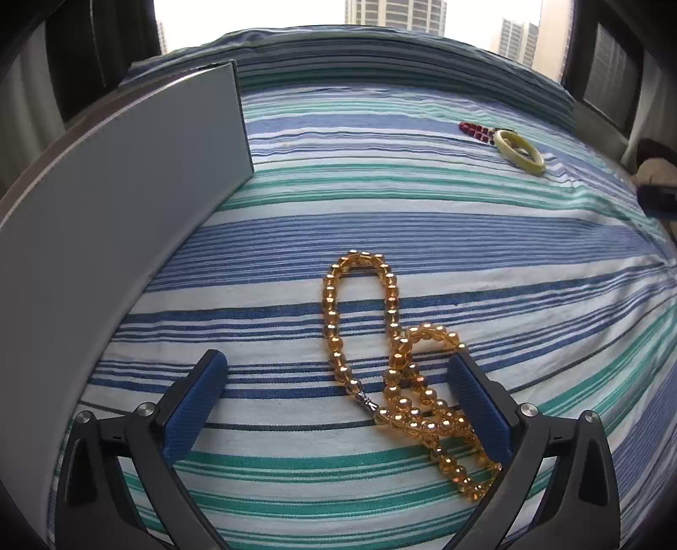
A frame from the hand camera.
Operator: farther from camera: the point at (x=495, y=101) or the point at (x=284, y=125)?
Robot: The point at (x=495, y=101).
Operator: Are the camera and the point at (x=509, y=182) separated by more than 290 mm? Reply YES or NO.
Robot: NO.
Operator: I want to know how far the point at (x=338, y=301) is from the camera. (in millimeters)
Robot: About 129 mm.
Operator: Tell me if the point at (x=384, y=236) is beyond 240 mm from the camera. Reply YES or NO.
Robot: NO.
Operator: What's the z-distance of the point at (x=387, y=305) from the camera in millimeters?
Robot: About 125 mm.
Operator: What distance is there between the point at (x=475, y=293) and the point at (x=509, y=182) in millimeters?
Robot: About 156 mm.
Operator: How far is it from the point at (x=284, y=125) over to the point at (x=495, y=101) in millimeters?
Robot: About 488 mm.
